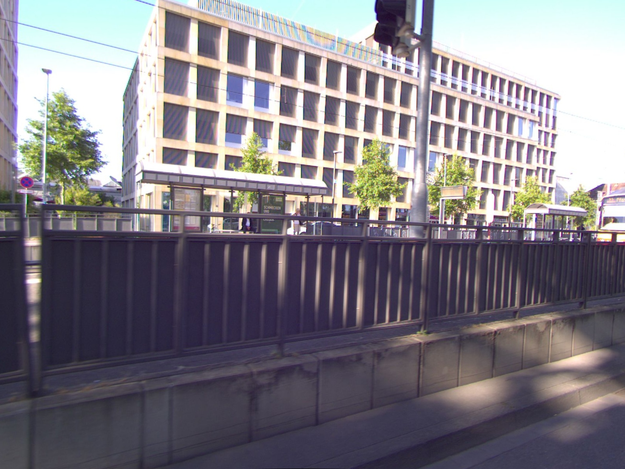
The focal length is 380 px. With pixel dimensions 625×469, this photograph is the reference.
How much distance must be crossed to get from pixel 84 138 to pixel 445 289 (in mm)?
26920

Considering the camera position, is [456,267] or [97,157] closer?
[456,267]

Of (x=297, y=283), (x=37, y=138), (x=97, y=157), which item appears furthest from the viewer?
(x=97, y=157)

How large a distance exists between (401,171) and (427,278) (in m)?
46.2

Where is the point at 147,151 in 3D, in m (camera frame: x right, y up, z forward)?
(-16.21, 7.82, 37.48)

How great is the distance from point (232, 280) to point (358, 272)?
1.01 m

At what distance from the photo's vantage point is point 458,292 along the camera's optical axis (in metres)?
3.70

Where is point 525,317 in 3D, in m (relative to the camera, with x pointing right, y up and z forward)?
(2.26, -0.84, 4.11)

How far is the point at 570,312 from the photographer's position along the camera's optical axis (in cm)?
454

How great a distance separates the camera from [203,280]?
2.36m

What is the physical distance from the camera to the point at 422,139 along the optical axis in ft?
11.7

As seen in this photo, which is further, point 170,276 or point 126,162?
point 126,162

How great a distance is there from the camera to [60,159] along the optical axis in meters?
22.7

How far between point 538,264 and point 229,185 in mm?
15002

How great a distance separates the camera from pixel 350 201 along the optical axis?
43952 mm

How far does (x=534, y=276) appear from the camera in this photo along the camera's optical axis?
435cm

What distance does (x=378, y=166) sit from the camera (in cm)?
3582

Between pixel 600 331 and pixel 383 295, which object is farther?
pixel 600 331

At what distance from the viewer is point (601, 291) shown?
17.3 feet

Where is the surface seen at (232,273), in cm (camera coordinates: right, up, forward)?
(-52, -24, 250)

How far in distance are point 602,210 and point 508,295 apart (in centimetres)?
1944

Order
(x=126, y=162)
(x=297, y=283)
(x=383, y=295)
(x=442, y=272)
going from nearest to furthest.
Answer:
1. (x=297, y=283)
2. (x=383, y=295)
3. (x=442, y=272)
4. (x=126, y=162)

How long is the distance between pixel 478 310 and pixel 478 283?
27 cm
